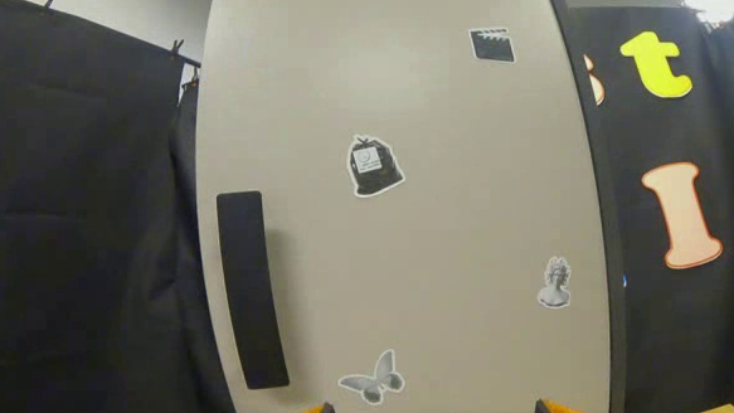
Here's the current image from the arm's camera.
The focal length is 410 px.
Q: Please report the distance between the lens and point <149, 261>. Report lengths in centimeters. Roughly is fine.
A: Roughly 91 cm.
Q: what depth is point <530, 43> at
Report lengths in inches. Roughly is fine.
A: Depth: 13 in.
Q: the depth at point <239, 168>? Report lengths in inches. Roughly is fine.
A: About 11 in.
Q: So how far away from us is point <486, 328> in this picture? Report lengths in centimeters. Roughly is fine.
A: Approximately 31 cm.
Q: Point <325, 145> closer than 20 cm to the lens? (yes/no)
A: no
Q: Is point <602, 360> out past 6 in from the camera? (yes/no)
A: yes
